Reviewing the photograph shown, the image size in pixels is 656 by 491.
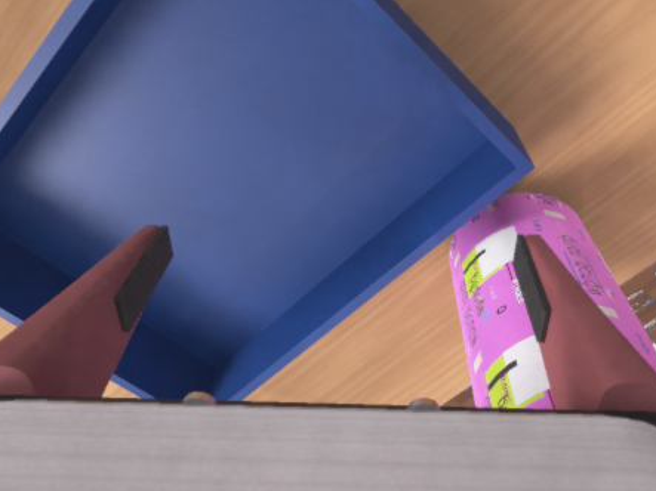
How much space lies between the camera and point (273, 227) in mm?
224

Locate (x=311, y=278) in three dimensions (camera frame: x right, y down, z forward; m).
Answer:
(-0.006, 0.013, 0.237)

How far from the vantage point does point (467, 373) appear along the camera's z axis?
26.4 cm

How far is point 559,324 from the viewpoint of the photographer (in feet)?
0.371

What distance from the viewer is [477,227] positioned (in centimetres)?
20.2

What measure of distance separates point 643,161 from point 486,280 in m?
0.080

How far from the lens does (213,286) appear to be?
0.242 m

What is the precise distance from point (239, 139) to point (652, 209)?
0.515ft

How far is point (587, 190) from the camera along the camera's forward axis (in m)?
0.208

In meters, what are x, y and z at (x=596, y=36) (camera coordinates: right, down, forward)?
(0.087, -0.068, 0.177)

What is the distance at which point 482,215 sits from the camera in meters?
0.205

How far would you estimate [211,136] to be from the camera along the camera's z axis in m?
0.205
